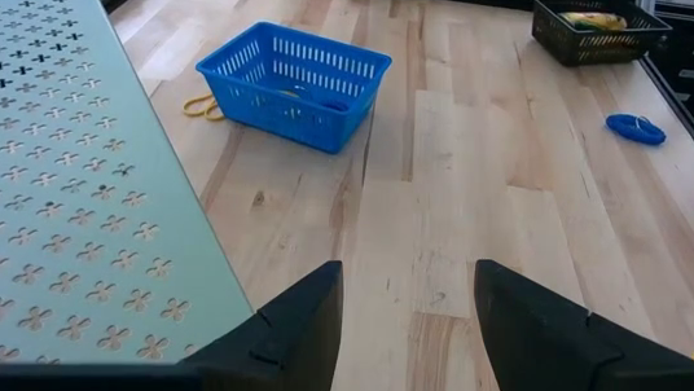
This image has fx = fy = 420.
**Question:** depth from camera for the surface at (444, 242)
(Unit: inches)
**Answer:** around 12.9 inches

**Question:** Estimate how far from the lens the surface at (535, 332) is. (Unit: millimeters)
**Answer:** around 73 millimeters

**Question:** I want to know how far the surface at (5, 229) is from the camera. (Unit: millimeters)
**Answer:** around 132 millimeters

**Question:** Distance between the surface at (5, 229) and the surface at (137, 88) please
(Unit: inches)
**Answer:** around 3.2 inches

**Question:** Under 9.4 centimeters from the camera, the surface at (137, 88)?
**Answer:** no

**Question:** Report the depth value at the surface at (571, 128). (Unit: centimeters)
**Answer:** around 44.0 centimeters

